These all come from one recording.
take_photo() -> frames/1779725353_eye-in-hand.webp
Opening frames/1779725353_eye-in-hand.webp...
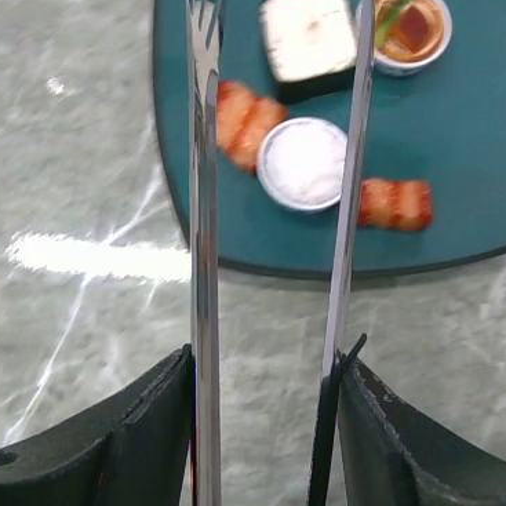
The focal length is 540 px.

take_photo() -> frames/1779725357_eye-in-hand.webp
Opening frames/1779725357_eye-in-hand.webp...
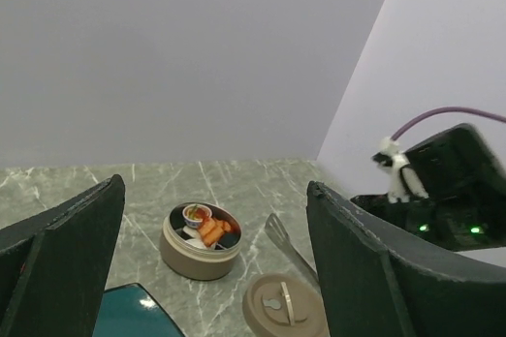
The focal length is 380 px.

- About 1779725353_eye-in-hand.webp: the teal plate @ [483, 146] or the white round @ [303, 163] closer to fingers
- the white round
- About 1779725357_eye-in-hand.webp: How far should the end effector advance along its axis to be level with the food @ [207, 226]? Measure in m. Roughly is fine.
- about 0.17 metres
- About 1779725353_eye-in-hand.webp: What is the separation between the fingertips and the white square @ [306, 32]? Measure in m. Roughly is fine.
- about 0.16 metres
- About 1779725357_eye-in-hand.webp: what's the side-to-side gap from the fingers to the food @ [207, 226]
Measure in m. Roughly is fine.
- left 0.03 metres
